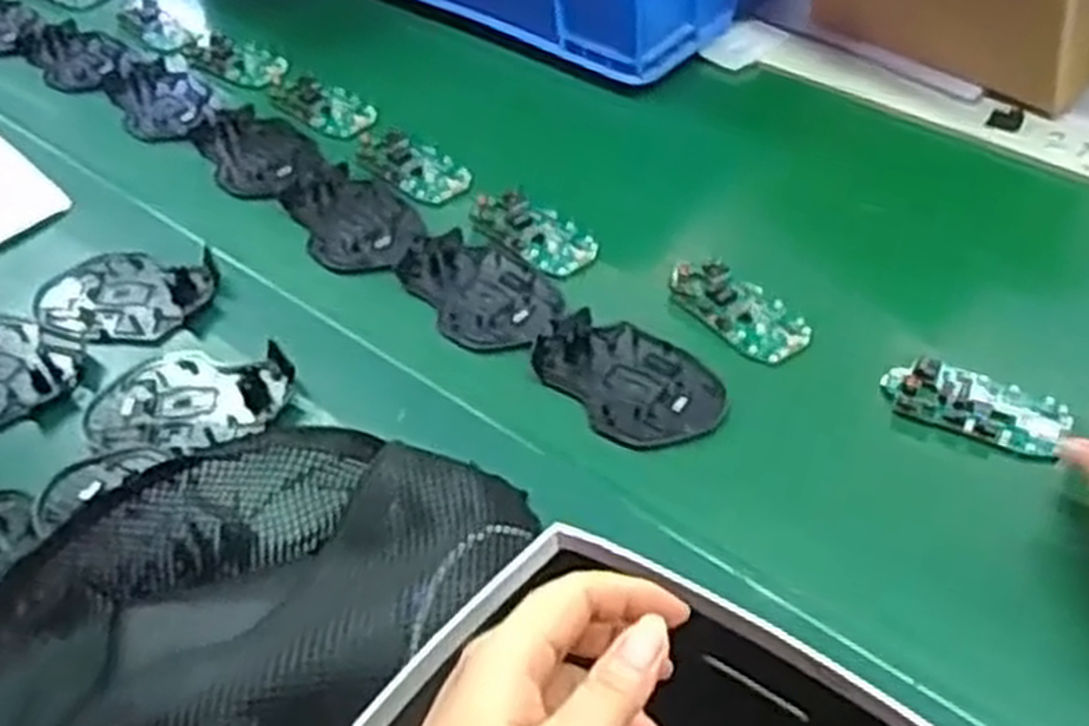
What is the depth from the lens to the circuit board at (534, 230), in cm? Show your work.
Edge pixels: (474, 198), (591, 267)
True size parallel to the image plane ≈ 9.0 cm
Size in the image = sqrt((591 - 474)^2 + (267 - 198)^2) = 136 px
Focal length ≈ 1090 px
Distance = focal length * true size / size in the image = 1090 * 9.0 / 136 = 72.1 cm
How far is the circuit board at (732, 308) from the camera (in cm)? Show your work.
Edge pixels: (672, 269), (801, 355)
True size parallel to the image plane ≈ 9.4 cm
Size in the image = sqrt((801 - 672)^2 + (355 - 269)^2) = 155 px
Distance = focal length * true size / size in the image = 1090 * 9.4 / 155 = 66.1 cm
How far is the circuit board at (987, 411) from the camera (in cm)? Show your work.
Edge pixels: (883, 375), (1068, 438)
True size parallel to the image plane ≈ 10.6 cm
Size in the image = sqrt((1068 - 883)^2 + (438 - 375)^2) = 195 px
Distance = focal length * true size / size in the image = 1090 * 10.6 / 195 = 59.3 cm
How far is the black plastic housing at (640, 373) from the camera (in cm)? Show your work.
Edge pixels: (538, 338), (715, 432)
True size parallel to the image plane ≈ 11.5 cm
Size in the image = sqrt((715 - 538)^2 + (432 - 338)^2) = 200 px
Distance = focal length * true size / size in the image = 1090 * 11.5 / 200 = 62.7 cm
